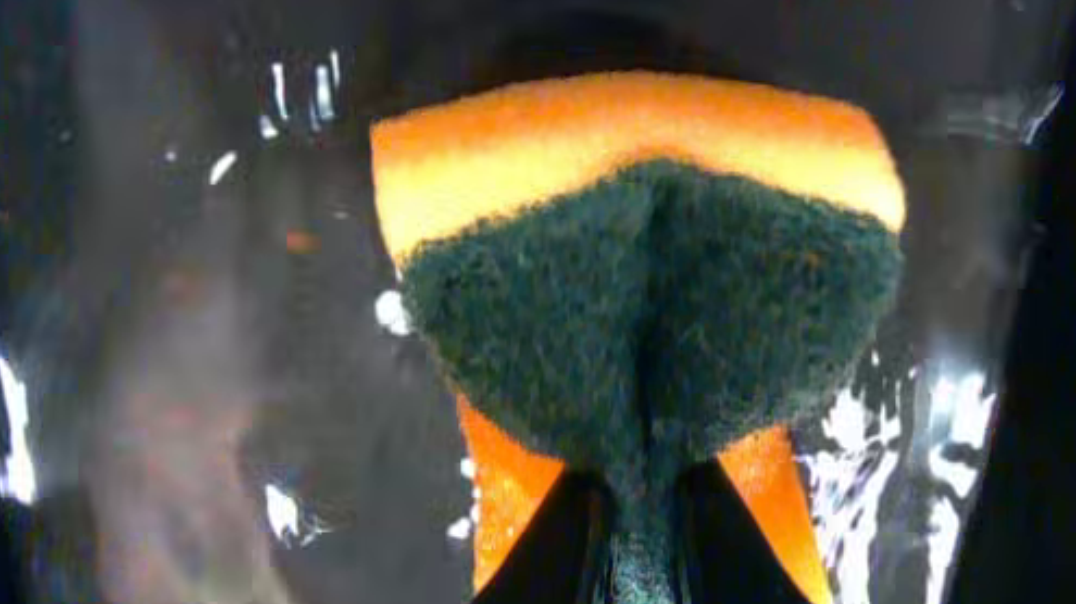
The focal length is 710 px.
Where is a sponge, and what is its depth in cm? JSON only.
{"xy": [642, 220], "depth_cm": 8.7}
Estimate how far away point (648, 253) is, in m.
0.089
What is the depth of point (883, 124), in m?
0.122
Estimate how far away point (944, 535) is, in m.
0.148
